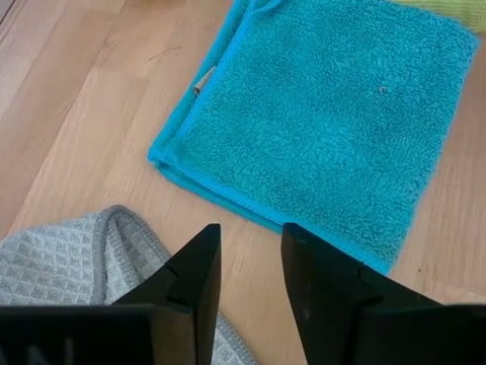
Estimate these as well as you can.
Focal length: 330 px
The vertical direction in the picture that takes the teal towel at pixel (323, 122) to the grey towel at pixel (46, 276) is down.
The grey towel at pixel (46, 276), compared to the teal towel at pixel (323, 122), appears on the left side in the image.
